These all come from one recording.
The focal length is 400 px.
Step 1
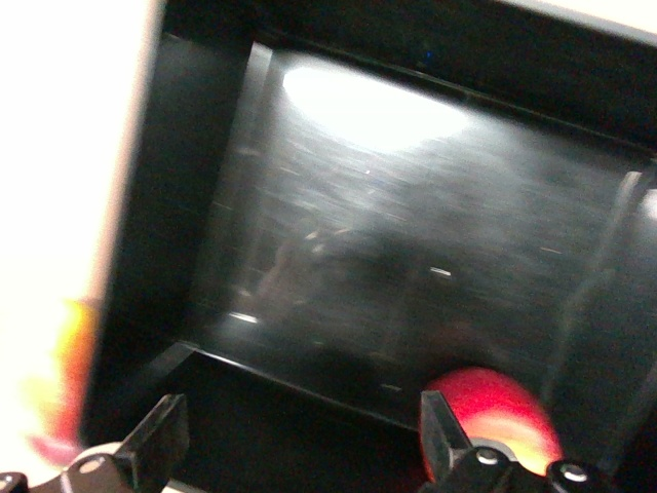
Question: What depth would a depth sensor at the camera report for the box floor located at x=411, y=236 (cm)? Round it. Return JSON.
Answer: {"value_cm": 25}

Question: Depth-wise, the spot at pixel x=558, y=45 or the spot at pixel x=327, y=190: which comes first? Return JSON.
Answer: {"value": "spot at pixel x=558, y=45"}

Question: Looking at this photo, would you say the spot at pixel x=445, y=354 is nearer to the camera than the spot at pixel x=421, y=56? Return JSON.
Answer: {"value": false}

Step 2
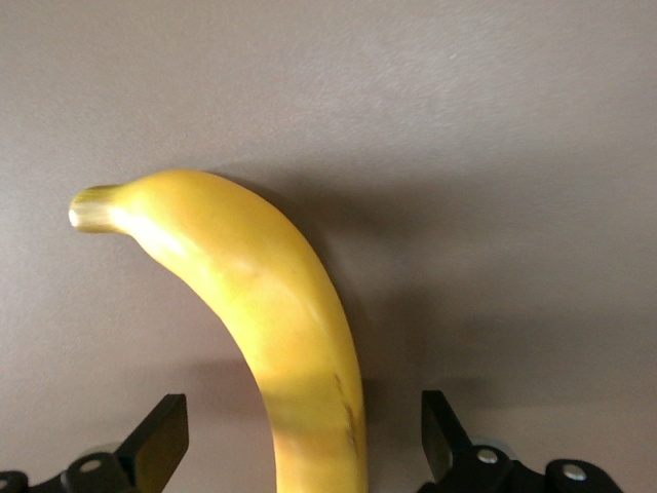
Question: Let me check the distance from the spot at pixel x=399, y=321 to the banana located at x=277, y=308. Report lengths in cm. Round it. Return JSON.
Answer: {"value_cm": 5}

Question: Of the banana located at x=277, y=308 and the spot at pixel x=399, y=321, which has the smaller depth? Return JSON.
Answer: {"value": "banana located at x=277, y=308"}

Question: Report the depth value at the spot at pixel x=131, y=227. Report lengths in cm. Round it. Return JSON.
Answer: {"value_cm": 12}

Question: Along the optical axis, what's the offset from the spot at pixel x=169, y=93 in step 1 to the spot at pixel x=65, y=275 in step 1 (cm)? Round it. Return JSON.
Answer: {"value_cm": 11}

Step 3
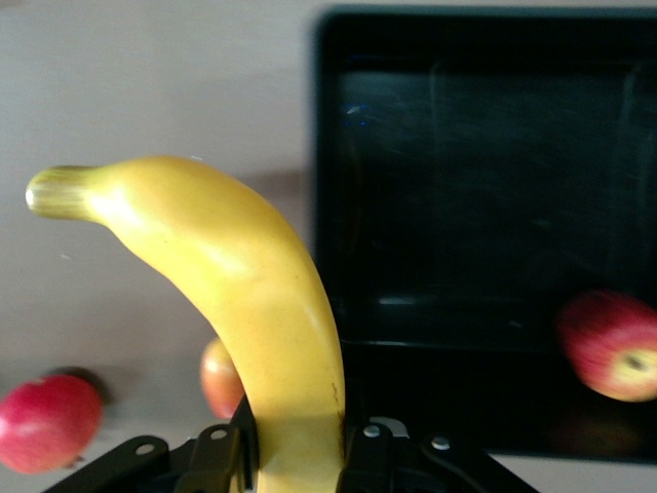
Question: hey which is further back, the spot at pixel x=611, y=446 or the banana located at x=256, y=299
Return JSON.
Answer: {"value": "spot at pixel x=611, y=446"}

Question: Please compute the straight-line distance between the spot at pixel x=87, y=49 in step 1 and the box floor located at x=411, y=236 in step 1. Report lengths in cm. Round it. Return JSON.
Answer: {"value_cm": 24}

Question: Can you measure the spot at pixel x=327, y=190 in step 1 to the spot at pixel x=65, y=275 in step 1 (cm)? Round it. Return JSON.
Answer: {"value_cm": 20}

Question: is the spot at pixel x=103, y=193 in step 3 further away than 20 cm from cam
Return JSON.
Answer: {"value": false}

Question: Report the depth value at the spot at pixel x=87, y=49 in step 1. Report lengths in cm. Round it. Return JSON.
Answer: {"value_cm": 25}

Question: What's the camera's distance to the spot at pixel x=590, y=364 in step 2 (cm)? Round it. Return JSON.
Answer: {"value_cm": 15}

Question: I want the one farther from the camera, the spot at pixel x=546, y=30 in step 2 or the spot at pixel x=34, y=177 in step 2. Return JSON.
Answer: {"value": "spot at pixel x=34, y=177 in step 2"}

